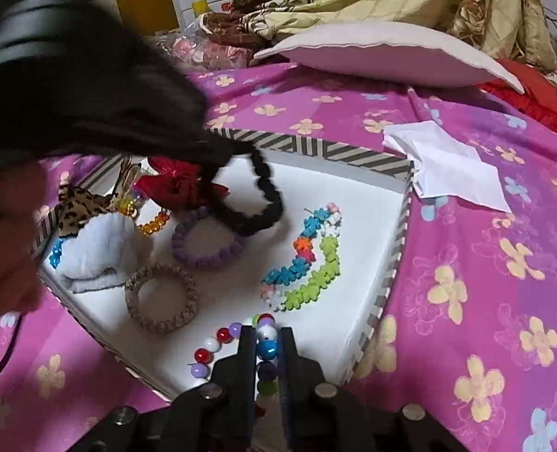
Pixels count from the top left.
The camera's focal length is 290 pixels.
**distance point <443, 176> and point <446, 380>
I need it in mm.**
173 mm.

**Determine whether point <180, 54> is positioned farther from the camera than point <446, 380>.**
Yes.

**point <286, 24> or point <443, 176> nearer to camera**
Point <443, 176>.

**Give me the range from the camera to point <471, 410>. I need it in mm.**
107 mm.

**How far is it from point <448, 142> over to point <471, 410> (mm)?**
270 mm.

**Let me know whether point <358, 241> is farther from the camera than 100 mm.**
Yes.

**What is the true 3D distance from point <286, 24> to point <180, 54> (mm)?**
387 mm.

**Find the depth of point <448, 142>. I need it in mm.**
272 mm.

